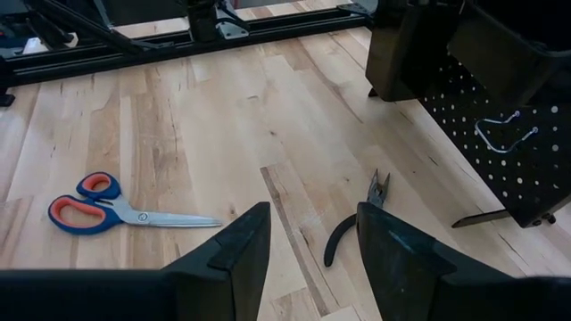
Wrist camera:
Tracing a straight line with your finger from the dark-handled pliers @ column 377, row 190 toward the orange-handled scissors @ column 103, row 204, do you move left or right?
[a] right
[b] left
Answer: [b]
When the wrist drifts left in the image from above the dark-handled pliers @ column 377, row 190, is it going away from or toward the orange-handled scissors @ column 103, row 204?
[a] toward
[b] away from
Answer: [a]
